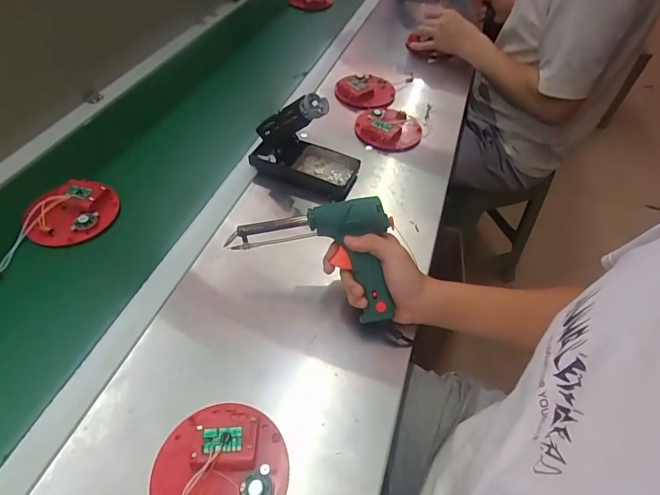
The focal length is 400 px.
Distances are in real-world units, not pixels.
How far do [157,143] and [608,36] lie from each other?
38.58 inches

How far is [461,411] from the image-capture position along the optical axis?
0.537 metres

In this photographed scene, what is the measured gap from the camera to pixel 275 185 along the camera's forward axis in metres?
0.647

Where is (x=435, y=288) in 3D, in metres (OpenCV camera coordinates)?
(0.121, 0.047, 0.463)

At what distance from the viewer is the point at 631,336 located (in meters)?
0.227

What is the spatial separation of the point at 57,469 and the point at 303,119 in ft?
1.582

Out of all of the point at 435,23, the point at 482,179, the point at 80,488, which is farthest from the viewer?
the point at 482,179

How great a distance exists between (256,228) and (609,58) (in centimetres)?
68.8

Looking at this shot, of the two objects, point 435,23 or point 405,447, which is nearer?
point 405,447

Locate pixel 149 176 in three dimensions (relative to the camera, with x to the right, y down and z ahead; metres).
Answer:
(-0.493, -0.195, 1.103)

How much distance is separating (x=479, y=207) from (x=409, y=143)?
0.432m

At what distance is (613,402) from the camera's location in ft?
0.660

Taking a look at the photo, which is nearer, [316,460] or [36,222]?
[316,460]

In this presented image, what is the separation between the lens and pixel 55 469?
0.370 metres

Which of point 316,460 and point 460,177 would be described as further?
point 460,177

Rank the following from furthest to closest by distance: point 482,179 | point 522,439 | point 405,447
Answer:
point 482,179
point 405,447
point 522,439

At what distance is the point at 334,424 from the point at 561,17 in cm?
73.8

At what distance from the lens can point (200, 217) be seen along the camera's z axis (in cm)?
59.9

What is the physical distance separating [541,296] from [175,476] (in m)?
0.434

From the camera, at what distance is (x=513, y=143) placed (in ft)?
3.053

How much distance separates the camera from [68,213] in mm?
569

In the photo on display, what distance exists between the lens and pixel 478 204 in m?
1.045

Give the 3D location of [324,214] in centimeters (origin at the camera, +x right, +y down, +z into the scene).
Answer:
(-0.6, -3.8, 46.7)
